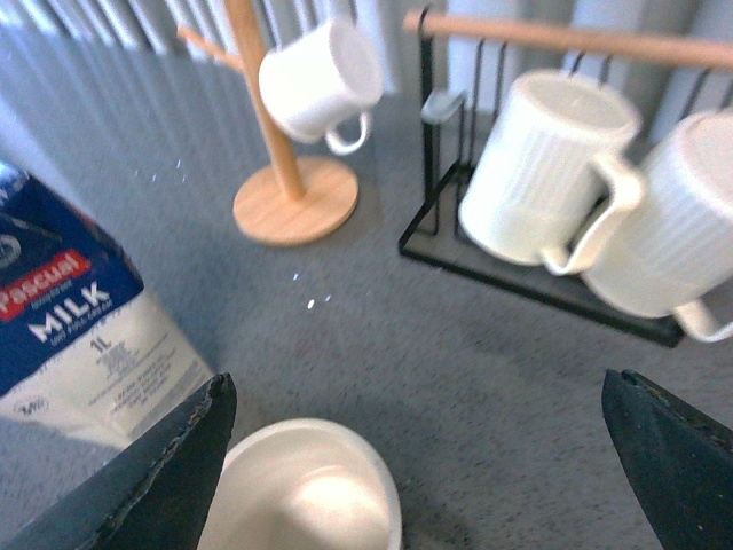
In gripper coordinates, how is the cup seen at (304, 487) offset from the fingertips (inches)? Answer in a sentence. Move 1.8 inches left, 7.0 inches down and 4.0 inches forward.
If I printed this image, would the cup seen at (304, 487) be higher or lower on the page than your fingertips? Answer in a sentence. In the image, the cup seen at (304, 487) appears lower than the fingertips.
